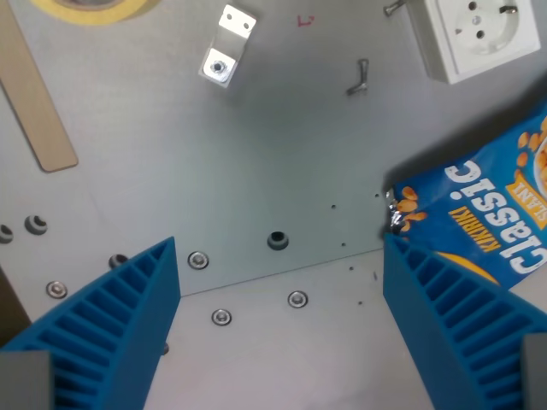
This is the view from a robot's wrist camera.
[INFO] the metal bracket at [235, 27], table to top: 3.0 centimetres
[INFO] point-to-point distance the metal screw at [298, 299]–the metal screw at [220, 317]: 7.3 centimetres
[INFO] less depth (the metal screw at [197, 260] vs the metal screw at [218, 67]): the metal screw at [218, 67]
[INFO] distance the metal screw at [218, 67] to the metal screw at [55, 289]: 24.7 centimetres
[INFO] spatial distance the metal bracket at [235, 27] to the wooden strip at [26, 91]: 16.6 centimetres
